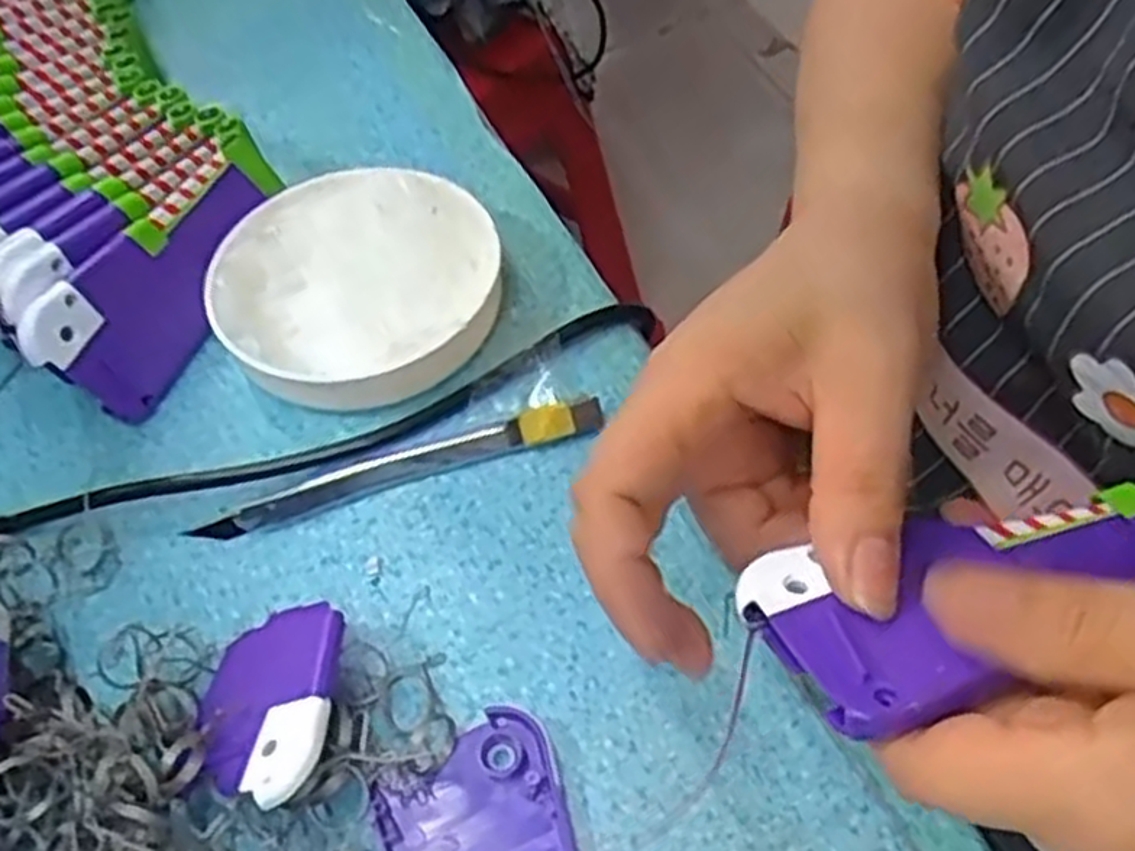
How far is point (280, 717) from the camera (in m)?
0.288
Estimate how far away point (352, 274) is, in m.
0.379
